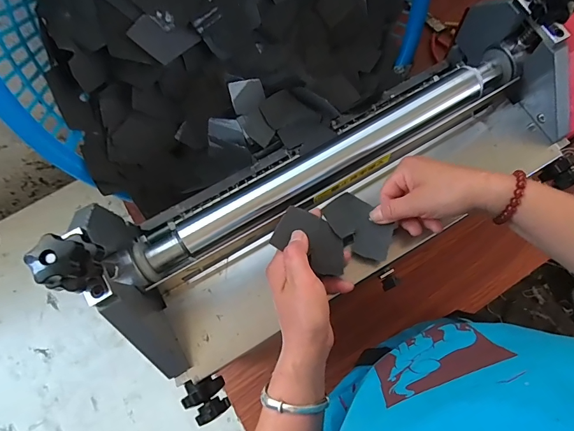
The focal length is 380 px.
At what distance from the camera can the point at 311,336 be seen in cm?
31.3

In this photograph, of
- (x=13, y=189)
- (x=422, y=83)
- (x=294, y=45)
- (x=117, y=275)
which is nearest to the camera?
(x=117, y=275)

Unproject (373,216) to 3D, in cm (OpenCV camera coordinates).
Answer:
(9.4, 0.1, 39.4)

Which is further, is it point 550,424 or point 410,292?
point 410,292

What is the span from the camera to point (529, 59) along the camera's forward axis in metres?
0.418

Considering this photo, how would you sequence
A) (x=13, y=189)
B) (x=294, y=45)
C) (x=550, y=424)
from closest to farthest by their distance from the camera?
1. (x=550, y=424)
2. (x=294, y=45)
3. (x=13, y=189)

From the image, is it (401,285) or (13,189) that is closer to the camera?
(401,285)

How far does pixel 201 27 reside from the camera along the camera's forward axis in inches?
19.19

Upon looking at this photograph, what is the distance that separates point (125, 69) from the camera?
497 mm

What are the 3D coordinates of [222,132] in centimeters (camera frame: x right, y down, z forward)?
(-8.3, -11.1, 52.4)

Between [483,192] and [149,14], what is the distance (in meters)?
0.429

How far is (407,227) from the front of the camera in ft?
1.278

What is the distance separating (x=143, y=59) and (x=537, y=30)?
45.5cm

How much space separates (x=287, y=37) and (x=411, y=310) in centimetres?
47.2

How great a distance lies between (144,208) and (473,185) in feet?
1.334

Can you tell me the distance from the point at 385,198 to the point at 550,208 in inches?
6.06

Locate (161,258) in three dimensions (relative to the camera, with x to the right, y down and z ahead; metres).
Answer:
(-0.128, 0.045, 0.407)

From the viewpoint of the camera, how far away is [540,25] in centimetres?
37.8

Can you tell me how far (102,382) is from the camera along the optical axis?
1.942 ft

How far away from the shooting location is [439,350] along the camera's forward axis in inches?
12.01

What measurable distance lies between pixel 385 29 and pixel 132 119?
39.0 cm

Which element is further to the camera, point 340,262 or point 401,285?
point 401,285

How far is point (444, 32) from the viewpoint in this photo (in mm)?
716
